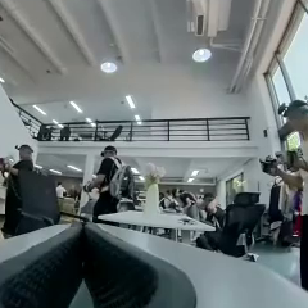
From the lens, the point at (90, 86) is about 233.5 in away.
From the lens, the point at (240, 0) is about 148.3 in away.
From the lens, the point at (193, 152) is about 221.3 in away.
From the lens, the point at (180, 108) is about 232.4 in away.
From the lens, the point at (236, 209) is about 91.3 in away.
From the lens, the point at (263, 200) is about 199.6 in away.
